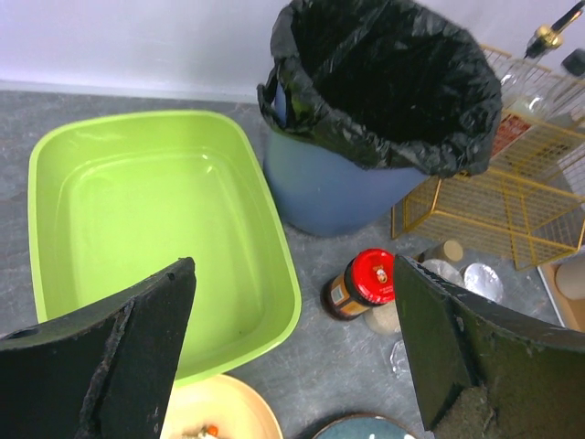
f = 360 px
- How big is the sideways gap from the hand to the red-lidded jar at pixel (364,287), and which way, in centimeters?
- About 7.8 centimeters to the right, I think.
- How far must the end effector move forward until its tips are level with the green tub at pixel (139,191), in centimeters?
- Looks like 29.4 centimeters.
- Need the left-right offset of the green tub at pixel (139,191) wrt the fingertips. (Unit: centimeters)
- Approximately 23.1 centimeters to the left.
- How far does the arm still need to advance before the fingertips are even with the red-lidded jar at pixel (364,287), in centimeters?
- About 12.4 centimeters along the axis.
